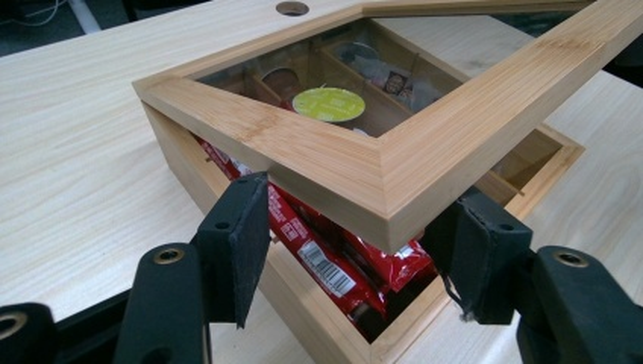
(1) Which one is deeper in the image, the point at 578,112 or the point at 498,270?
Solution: That would be the point at 578,112.
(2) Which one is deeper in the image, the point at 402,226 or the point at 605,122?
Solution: That would be the point at 605,122.
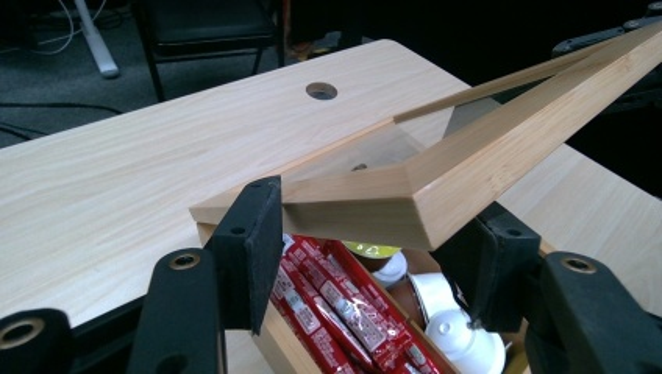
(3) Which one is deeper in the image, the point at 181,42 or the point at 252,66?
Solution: That would be the point at 252,66.
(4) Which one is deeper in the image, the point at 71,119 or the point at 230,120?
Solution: That would be the point at 71,119.
